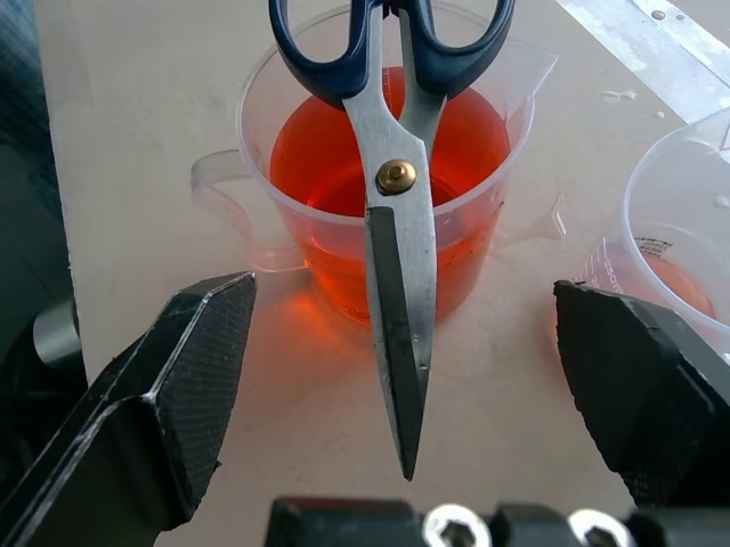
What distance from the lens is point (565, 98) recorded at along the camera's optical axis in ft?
0.818

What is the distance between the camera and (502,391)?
185 mm

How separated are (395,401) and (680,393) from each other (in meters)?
0.049

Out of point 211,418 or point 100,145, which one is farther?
point 100,145

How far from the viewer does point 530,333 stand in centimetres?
19.5

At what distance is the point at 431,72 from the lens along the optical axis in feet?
0.387

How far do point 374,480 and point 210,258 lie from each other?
13.2 cm

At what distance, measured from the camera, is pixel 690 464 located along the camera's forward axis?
6.2 cm

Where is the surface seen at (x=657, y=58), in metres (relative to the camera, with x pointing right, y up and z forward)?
(0.166, 0.119, 0.247)

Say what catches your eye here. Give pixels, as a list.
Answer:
- red liquid (321, 158)

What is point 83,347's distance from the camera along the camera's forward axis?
8.64 inches

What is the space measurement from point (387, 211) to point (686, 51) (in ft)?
0.814

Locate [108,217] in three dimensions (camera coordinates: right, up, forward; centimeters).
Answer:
(-14.0, 3.2, 25.3)

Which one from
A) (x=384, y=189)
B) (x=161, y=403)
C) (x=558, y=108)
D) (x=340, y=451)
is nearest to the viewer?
(x=161, y=403)

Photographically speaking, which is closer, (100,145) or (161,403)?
(161,403)

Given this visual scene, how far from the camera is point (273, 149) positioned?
5.98 inches

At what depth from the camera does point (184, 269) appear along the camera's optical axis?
0.755ft

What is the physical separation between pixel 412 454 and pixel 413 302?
0.034m
